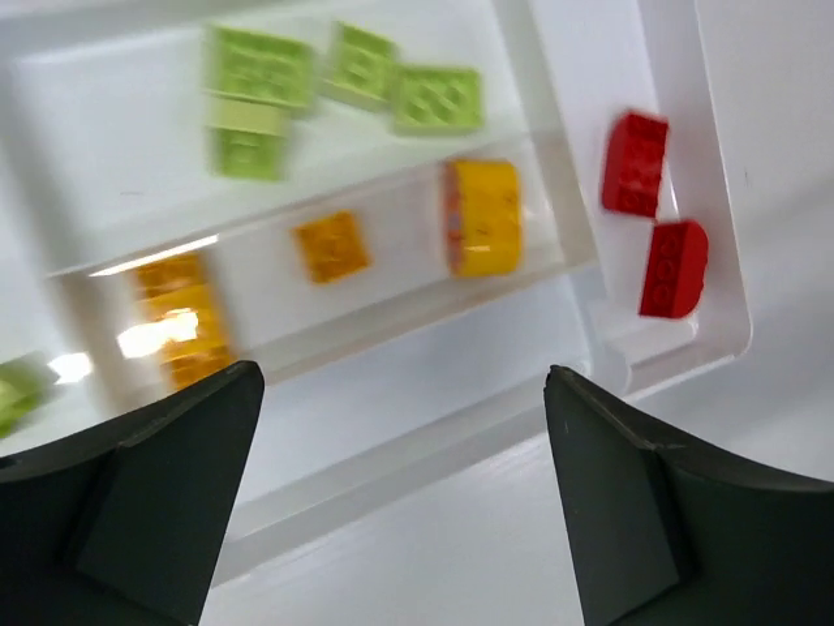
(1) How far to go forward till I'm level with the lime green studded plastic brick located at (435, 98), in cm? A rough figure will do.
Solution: approximately 17 centimeters
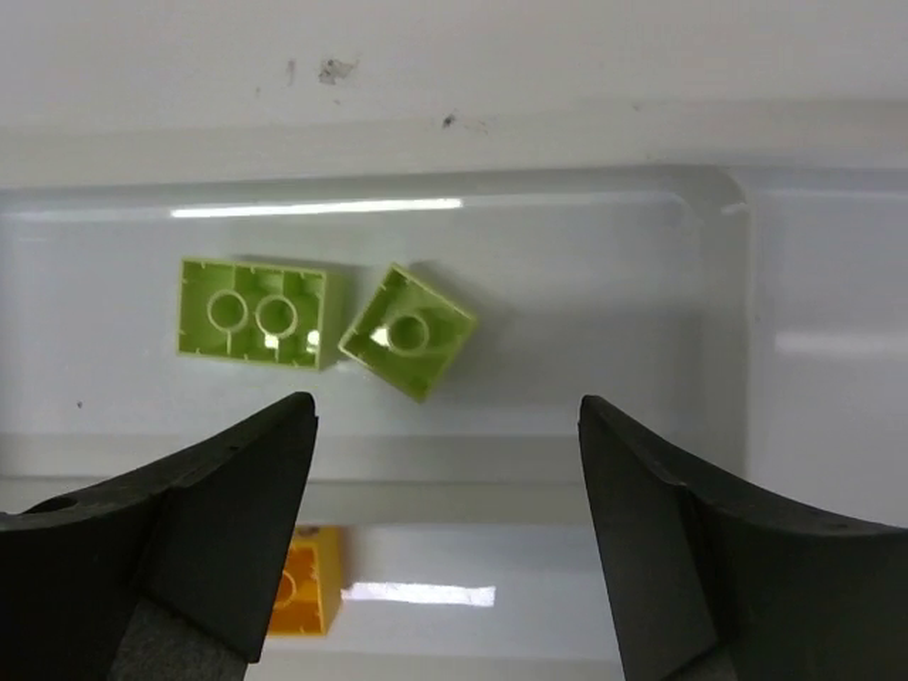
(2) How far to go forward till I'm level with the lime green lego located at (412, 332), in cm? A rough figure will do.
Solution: approximately 3 centimeters
